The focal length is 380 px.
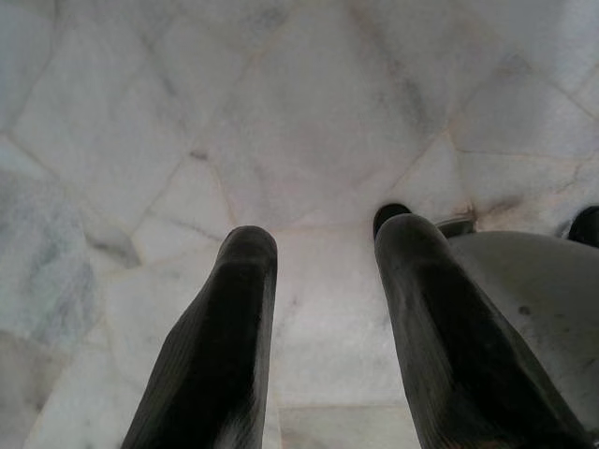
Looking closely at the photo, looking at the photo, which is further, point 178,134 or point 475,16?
point 178,134

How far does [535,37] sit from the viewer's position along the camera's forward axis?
0.549 metres

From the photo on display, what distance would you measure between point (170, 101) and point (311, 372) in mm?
514

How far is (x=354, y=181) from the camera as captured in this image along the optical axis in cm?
60.2

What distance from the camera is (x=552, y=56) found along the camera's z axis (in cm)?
54.8

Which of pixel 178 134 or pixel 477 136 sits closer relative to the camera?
pixel 477 136

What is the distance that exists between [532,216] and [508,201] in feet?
0.135

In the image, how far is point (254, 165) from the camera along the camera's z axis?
622 mm

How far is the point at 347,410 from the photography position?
649mm

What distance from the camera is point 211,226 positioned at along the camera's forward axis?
25.46 inches

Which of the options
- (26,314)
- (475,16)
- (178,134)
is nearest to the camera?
(475,16)

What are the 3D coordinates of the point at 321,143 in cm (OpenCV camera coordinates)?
(2.9, -12.7, 60.2)

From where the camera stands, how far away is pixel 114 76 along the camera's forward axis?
25.24 inches

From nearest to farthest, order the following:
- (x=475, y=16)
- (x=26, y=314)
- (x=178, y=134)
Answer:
(x=475, y=16)
(x=178, y=134)
(x=26, y=314)

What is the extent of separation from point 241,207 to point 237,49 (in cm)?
25.2

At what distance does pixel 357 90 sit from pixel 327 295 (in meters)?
0.329

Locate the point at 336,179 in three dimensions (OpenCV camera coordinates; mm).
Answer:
(53, -71, 606)

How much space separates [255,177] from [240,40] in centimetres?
21.6

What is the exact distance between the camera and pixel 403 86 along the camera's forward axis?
57.7 cm

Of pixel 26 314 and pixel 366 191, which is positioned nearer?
pixel 366 191

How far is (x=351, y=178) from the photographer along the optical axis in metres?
0.602

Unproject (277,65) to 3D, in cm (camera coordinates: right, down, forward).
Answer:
(-4.0, -24.8, 59.8)

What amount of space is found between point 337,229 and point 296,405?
0.318m
